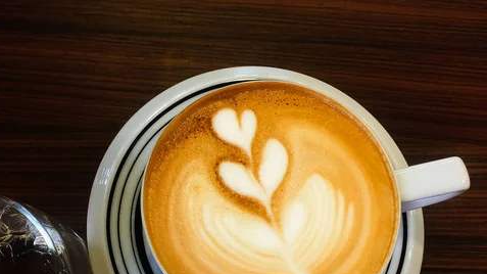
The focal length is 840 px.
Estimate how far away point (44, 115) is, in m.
0.387
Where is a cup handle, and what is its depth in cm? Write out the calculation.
Pixel: (431, 182)
Endpoints: (399, 191), (467, 172)
Size in pixels = sqrt((467 - 399)^2 + (191 - 172)^2) = 71 px
Actual size ≈ 2.8 cm
Distance from the camera = focal length * actual size / size in pixels = 840 * 2.8 / 71 = 33.1 cm
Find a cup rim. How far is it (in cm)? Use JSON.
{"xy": [326, 91], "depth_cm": 37.9}
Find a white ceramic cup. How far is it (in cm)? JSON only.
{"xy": [407, 184], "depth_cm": 33.6}
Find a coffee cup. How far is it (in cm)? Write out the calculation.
Pixel: (279, 202)
Endpoints: (144, 236), (459, 160)
Size in pixels = sqrt((459 - 144)^2 + (236 - 160)^2) = 324 px
Actual size ≈ 13.2 cm
Distance from the camera = focal length * actual size / size in pixels = 840 * 13.2 / 324 = 34.2 cm
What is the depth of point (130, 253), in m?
0.362
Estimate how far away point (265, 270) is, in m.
0.335
